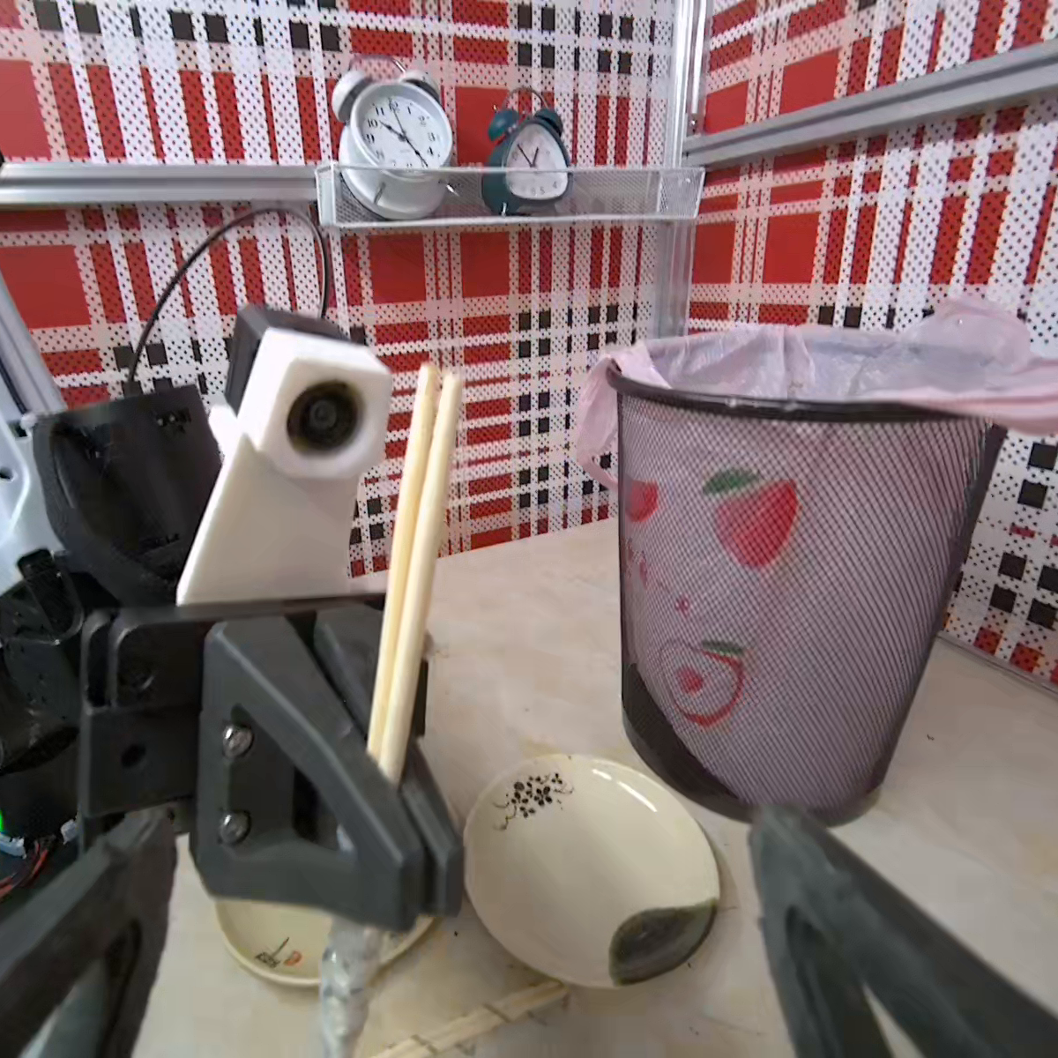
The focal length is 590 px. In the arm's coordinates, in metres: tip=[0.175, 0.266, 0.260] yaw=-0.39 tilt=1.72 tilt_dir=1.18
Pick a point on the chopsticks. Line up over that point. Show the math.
Chopsticks: at (414, 549)
Where the gripper would land: below the picture
Offset right in the picture ≈ -0.008 m
Offset up in the picture ≈ 0.032 m
Picture right, in the arm's axes = (cos(yaw), sin(yaw)) = (cos(-0.39), sin(-0.39)) = (0.925, -0.380)
Picture up, in the arm's axes = (-sin(yaw), cos(yaw)) = (0.380, 0.925)
Move = offset right * picture right + offset up * picture up = -0.008 * (0.925, -0.380) + 0.032 * (0.380, 0.925) = (0.005, 0.033) m
New position = tip + move = (0.175, 0.266) + (0.005, 0.033) = (0.180, 0.299) m
Distance to move = sqrt(0.005^2 + 0.033^2) = 0.033 m
Lined up before the move (within 0.02 m)? 0.033 >= 0.02, so no
